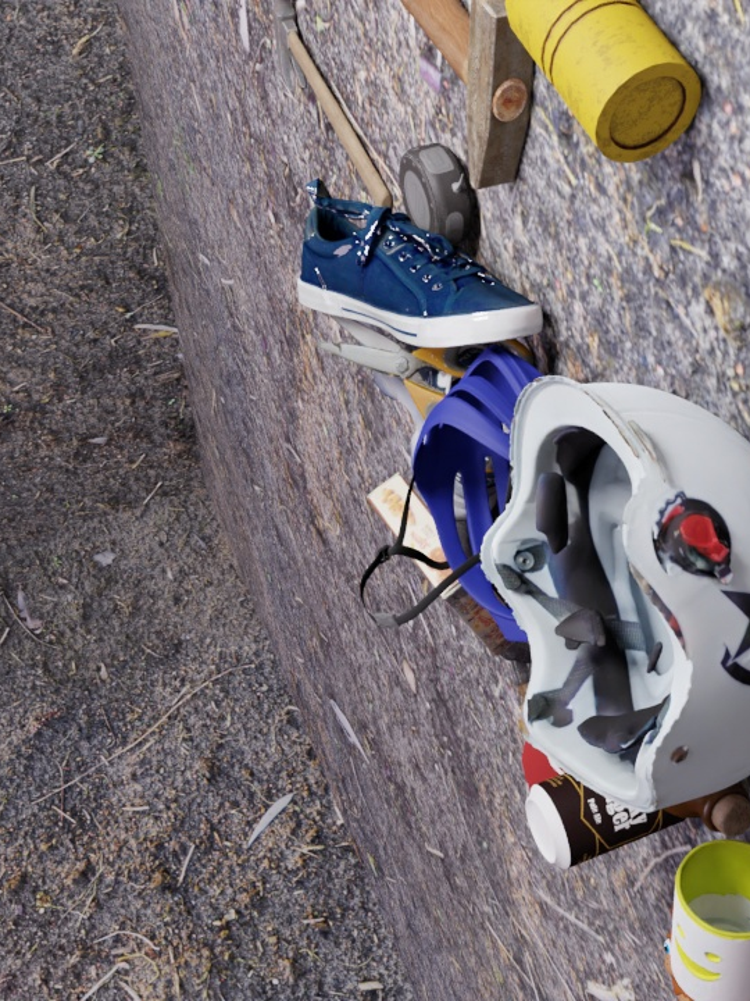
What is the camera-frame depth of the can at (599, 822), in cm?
104.8
